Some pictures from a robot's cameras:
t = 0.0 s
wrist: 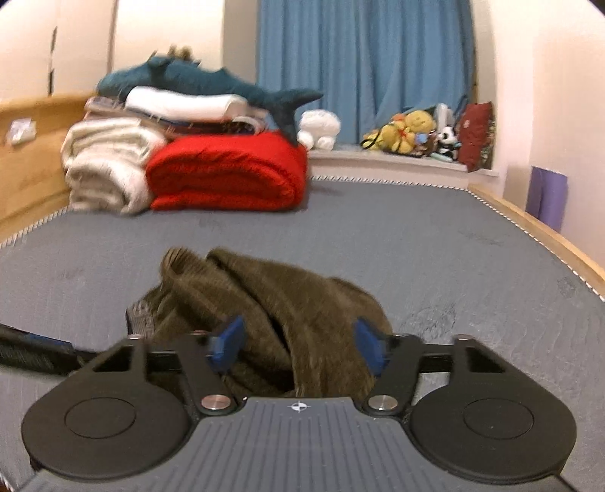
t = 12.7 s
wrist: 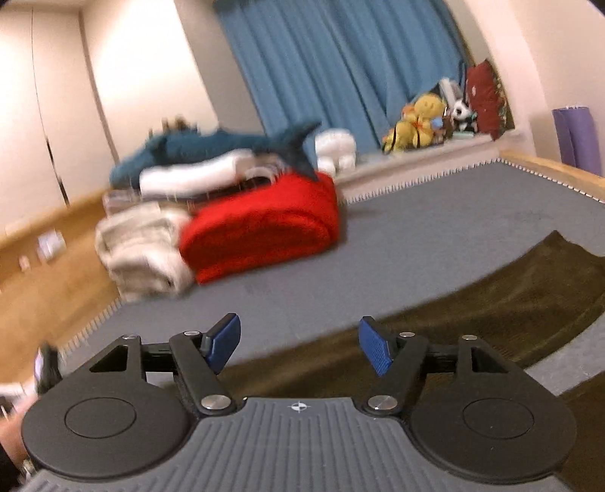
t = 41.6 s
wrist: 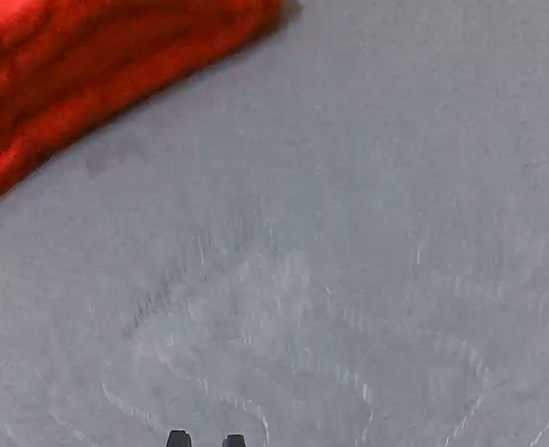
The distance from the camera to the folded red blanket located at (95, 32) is 66.6 centimetres.
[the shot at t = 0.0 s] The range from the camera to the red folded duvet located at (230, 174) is 93.7 centimetres.
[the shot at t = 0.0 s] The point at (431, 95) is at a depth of 169.4 centimetres.
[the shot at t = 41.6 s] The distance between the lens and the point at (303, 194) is 37.9 centimetres.
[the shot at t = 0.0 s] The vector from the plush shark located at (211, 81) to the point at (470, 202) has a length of 126.0 centimetres.
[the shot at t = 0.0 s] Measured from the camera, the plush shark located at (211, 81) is 99.9 centimetres away.
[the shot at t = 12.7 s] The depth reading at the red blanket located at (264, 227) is 89.9 centimetres.
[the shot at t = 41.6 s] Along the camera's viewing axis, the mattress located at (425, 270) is 27.2 centimetres out.
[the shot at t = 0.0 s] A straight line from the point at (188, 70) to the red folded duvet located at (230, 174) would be 60.4 centimetres long.
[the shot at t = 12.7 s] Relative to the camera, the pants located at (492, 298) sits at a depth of 40.8 centimetres.
